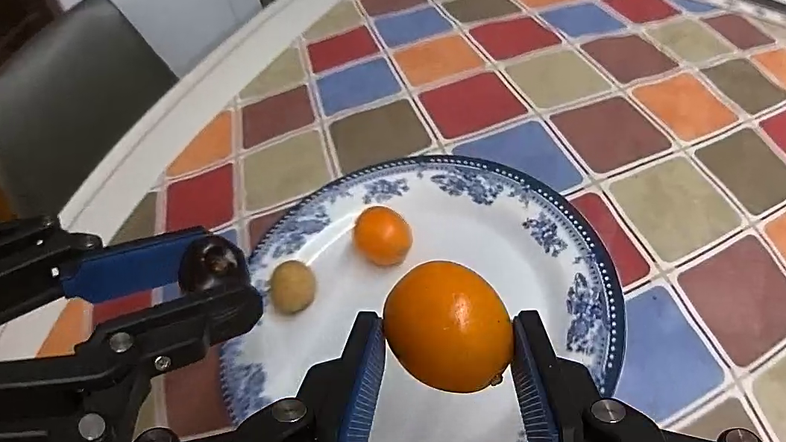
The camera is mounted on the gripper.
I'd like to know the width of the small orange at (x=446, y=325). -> 0.030 metres
